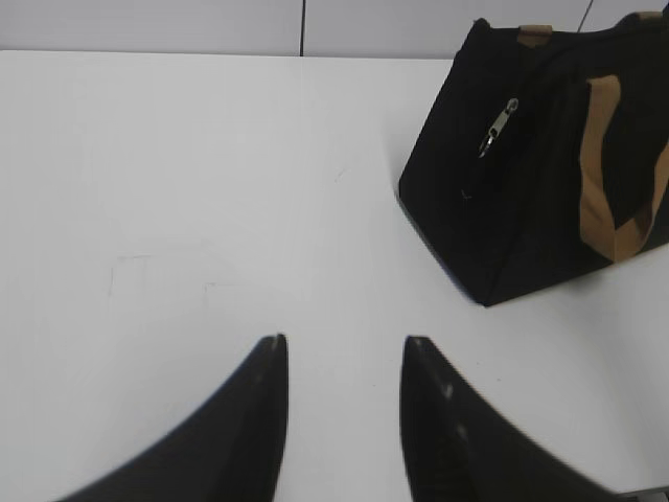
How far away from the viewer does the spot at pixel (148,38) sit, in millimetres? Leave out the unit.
693

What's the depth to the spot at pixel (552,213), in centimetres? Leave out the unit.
38.0

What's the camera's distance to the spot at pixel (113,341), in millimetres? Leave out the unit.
402

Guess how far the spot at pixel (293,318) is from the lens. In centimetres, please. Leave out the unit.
42.3

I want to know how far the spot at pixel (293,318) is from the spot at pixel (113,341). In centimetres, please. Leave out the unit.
14.0

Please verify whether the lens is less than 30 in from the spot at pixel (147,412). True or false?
true

